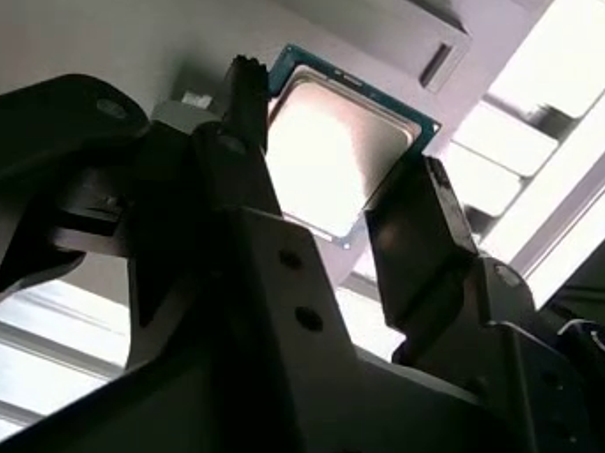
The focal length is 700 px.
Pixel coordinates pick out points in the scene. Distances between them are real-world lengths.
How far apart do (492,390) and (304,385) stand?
0.034 metres

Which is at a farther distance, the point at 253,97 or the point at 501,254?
the point at 501,254

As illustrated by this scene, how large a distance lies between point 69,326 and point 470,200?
0.485ft

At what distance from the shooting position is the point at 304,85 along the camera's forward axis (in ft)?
0.454

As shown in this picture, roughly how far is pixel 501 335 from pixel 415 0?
101mm

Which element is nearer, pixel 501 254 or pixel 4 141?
pixel 4 141

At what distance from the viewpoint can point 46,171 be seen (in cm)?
9.4

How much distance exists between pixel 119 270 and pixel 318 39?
102 mm

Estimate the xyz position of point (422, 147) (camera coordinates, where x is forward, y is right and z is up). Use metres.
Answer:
(0.149, 0.025, 0.017)

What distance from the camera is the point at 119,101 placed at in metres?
0.109

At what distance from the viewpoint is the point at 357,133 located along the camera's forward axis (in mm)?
149

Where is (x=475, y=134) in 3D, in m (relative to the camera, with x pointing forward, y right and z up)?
(0.212, 0.052, 0.028)

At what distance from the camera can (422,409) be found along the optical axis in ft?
0.281

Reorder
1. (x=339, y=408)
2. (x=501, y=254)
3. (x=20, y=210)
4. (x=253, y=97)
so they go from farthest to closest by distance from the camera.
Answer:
1. (x=501, y=254)
2. (x=253, y=97)
3. (x=20, y=210)
4. (x=339, y=408)

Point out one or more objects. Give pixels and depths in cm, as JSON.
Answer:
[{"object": "cpu", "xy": [337, 145], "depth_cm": 15.1}]

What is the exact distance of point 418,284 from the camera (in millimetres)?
138

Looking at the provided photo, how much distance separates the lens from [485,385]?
9.7 cm

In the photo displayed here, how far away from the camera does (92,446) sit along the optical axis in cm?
6.4
